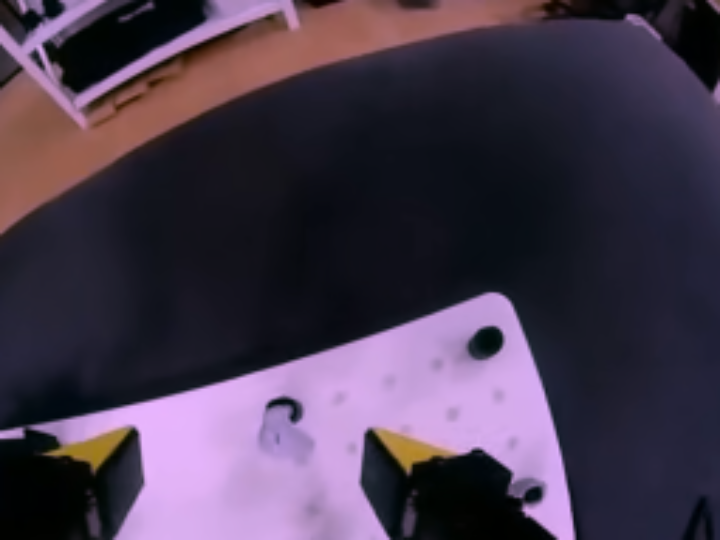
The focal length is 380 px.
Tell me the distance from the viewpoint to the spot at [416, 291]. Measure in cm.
The estimated depth of the spot at [416, 291] from the camera is 16.3 cm.

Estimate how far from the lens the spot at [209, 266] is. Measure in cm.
The estimated depth of the spot at [209, 266] from the camera is 17.5 cm.

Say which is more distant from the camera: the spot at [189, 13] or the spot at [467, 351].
Of the spot at [189, 13] and the spot at [467, 351], the one with the larger depth is the spot at [189, 13].

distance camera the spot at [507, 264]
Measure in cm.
The distance between the lens and the spot at [507, 264] is 16.5 cm.

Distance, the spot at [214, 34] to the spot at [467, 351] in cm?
The segment joining the spot at [214, 34] and the spot at [467, 351] has a length of 180.0 cm.

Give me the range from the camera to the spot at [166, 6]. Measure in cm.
Looking through the camera, the spot at [166, 6] is about 124.8 cm away.

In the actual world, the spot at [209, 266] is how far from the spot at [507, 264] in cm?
The distance separating the spot at [209, 266] and the spot at [507, 264] is roughly 14.2 cm.

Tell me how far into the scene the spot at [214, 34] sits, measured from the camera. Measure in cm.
The estimated depth of the spot at [214, 34] from the camera is 139.5 cm.

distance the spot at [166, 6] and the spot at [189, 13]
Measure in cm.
The distance separating the spot at [166, 6] and the spot at [189, 13] is roughly 11.9 cm.

